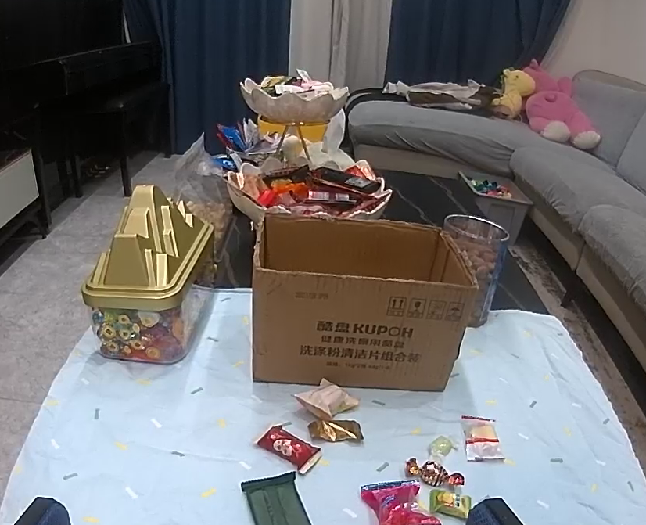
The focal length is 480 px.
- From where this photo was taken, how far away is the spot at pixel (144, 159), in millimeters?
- ~2722 mm.
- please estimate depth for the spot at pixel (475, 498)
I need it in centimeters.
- ~42.1 cm.
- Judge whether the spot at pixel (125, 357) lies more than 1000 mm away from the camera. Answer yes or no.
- No.
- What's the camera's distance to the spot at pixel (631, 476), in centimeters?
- ~44.8 cm.
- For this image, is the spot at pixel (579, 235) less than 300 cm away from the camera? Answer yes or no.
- Yes.
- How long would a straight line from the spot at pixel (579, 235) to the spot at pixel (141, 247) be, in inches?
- ~57.6 in.
